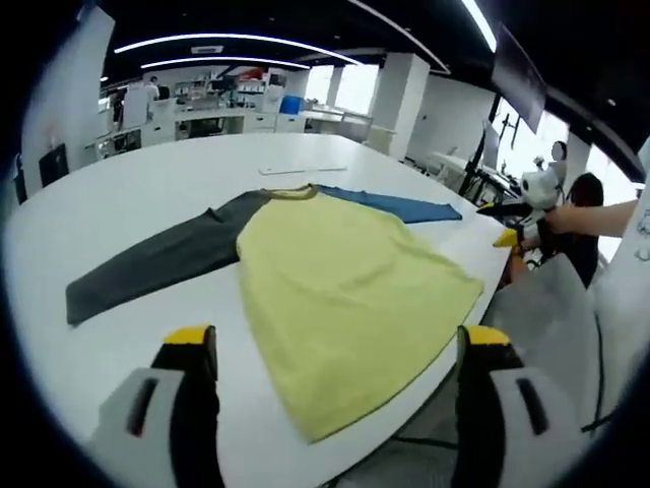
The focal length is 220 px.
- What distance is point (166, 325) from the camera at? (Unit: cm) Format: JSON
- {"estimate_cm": 16.8}
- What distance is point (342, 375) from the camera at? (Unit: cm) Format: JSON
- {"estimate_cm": 18.0}
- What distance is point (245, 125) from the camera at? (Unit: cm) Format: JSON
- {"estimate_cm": 200.1}
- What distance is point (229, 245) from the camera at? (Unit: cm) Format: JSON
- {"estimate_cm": 29.3}
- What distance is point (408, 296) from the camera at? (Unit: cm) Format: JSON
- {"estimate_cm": 28.5}
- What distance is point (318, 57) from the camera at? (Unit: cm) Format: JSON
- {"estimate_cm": 510.6}
